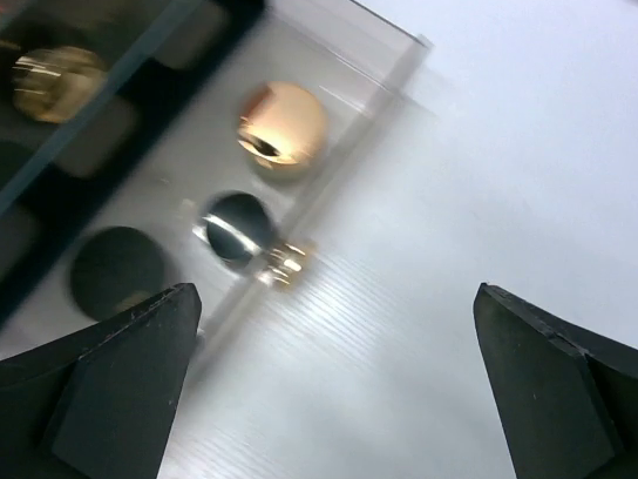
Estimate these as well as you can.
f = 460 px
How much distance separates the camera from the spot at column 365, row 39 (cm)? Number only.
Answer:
36.5
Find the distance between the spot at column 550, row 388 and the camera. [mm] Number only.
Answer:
94
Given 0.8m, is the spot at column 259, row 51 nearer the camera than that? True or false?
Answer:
True
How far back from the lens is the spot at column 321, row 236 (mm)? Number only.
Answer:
328
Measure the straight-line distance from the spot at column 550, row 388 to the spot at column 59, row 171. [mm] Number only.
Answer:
292
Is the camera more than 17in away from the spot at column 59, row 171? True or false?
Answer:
False
